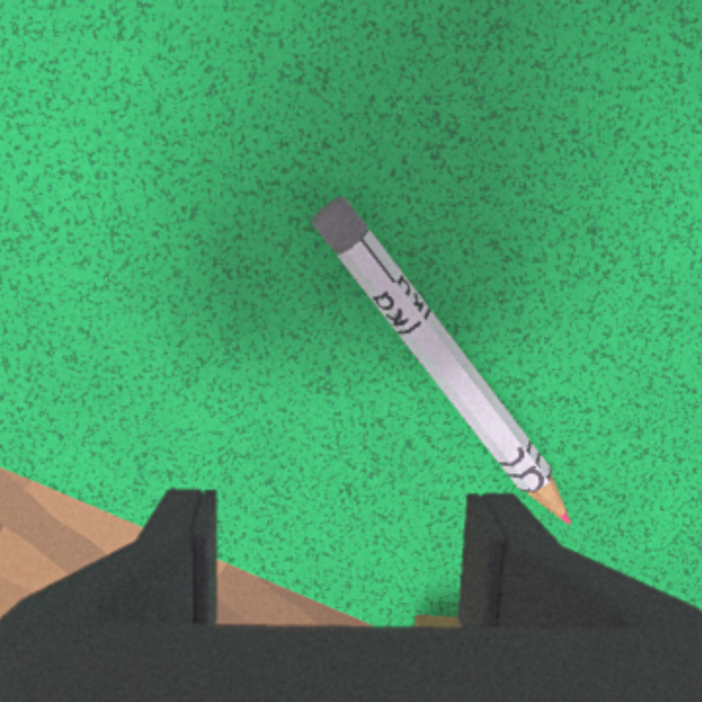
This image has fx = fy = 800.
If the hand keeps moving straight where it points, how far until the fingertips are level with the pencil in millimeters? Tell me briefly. Something like 78 mm.
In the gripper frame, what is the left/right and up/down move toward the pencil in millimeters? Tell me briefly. 30 mm right and 18 mm up.
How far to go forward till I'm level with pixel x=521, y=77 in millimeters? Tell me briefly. 85 mm in the pointing direction.
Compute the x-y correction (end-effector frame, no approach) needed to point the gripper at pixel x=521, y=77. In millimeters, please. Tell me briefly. 50 mm right and 88 mm up, then it's aligned.
